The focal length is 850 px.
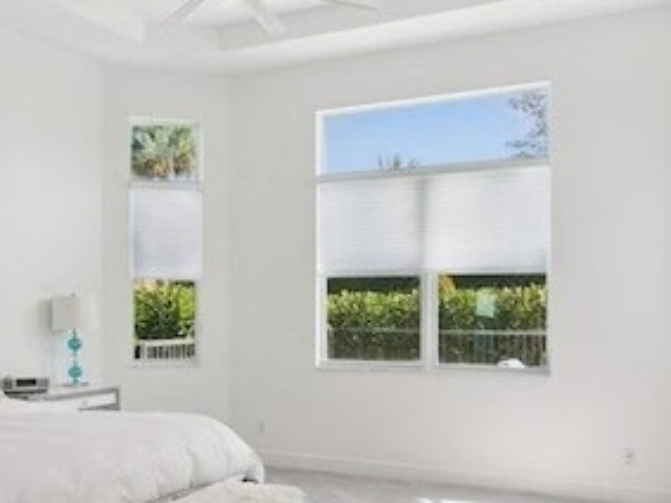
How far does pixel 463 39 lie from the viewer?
6283mm

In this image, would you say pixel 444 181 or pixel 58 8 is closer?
pixel 58 8

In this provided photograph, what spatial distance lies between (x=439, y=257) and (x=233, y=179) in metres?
1.80

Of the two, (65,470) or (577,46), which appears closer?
(65,470)

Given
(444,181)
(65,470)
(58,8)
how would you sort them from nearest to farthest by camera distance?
(65,470), (58,8), (444,181)

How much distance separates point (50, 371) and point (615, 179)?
159 inches

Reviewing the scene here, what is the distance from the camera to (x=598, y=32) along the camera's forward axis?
5.91 meters

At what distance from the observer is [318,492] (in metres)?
5.74

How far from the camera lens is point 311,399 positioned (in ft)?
21.7

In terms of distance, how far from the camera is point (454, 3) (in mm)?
5729

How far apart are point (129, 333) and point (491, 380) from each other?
2.74m

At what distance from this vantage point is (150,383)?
654cm

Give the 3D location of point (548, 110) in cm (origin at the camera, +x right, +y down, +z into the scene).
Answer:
(142, -94, 606)

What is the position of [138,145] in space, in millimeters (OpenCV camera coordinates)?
(-1584, -841, 6754)

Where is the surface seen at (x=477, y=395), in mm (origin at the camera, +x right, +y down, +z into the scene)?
(984, 1019, 6131)

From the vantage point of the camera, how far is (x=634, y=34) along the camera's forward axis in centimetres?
581

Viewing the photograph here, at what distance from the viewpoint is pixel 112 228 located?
6500 millimetres

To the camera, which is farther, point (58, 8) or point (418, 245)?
point (418, 245)

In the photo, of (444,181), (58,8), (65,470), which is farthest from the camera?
(444,181)

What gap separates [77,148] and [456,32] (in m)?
2.85

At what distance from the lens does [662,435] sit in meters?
5.60

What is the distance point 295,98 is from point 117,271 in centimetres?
194

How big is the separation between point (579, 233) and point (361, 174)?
5.43 feet
